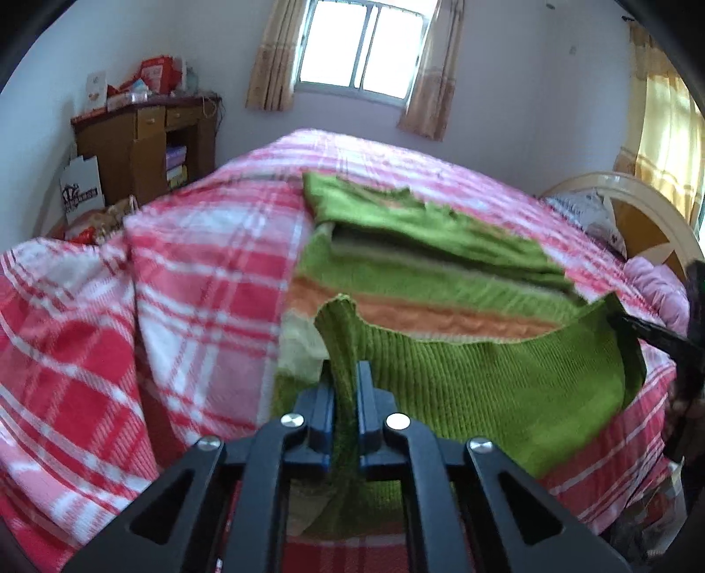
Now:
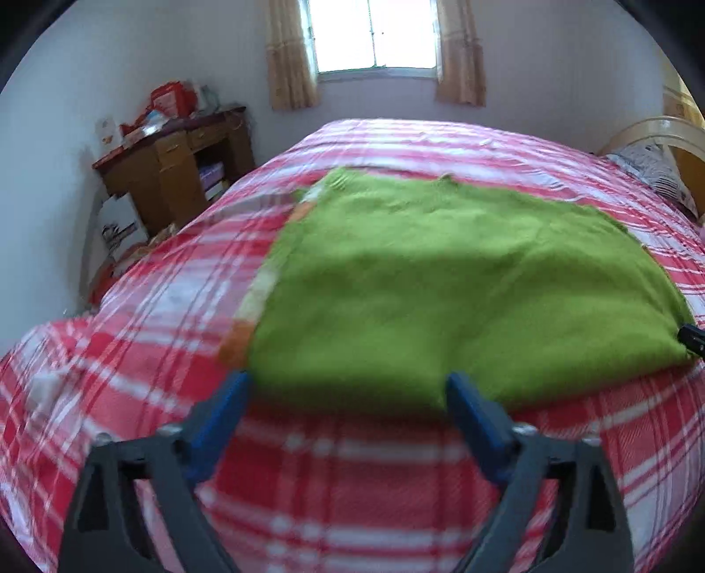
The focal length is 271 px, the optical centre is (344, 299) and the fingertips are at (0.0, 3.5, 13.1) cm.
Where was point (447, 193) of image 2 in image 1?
[407, 200]
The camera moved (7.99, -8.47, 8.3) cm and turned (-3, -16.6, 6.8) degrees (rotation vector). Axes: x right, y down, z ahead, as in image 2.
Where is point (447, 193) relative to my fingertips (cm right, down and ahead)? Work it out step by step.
Match in image 1: (407, 200)
Lens distortion: too large to triangulate
Estimated depth ≈ 28.6 cm
Right of the camera ≈ 12.2 cm
Down from the camera ≈ -12.6 cm
From the fingertips = (right, down, depth) - fingertips = (12.2, -12.6, 28.6) - (0.0, 3.5, 13.1) = (12.2, -16.1, 15.5) cm
Between the fingers? no
